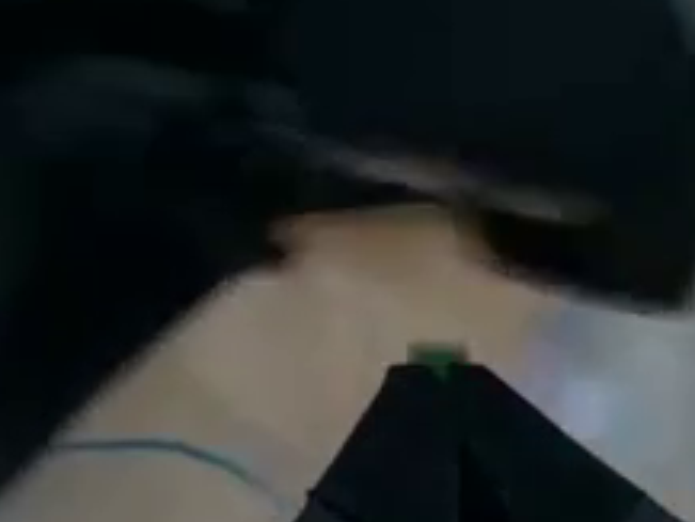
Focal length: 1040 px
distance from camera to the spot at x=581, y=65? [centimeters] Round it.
10 centimetres

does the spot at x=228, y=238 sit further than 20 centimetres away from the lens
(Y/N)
N

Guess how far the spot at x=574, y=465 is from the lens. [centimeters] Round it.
8 centimetres

